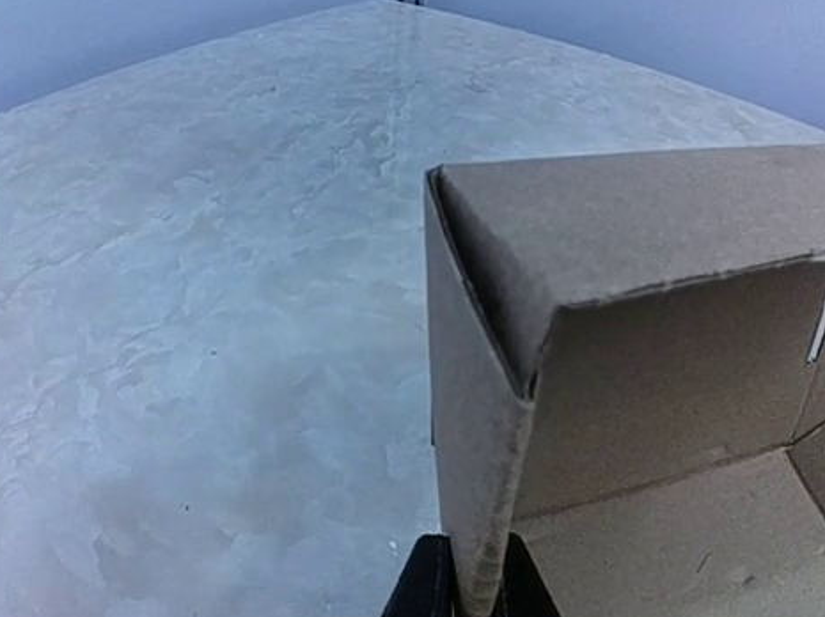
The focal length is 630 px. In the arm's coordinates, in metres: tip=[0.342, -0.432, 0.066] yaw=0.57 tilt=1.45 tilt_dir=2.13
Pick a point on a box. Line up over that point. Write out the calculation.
Box: at (689, 355)
Going straight down, the gripper lands at: (467, 557)
Error right in the picture ~ 0.056 m
Error up in the picture ~ 0.058 m
Picture right, in the arm's axes = (cos(yaw), sin(yaw)) = (cos(0.57), sin(0.57)) = (0.842, 0.540)
Picture up, in the arm's axes = (-sin(yaw), cos(yaw)) = (-0.540, 0.842)
Move = error right * picture right + error up * picture up = 0.056 * (0.842, 0.540) + 0.058 * (-0.540, 0.842) = (0.016, 0.079) m
Goal = tip + move = (0.342, -0.432) + (0.016, 0.079) = (0.358, -0.353) m
Distance to move = sqrt(0.016**2 + 0.079**2) = 0.081 m
Already lined up (within 0.02 m)? 0.081 >= 0.02, so no
